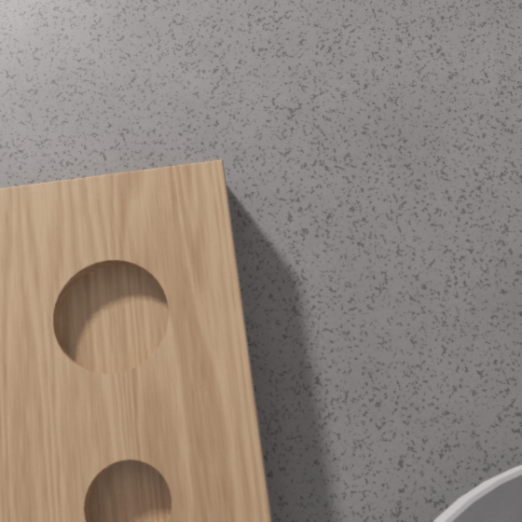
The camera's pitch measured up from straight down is 15 deg.
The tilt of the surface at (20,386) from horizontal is 0 deg.
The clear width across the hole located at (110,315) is 0.042 m.
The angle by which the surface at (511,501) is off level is 47 deg.
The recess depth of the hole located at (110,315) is 0.007 m.
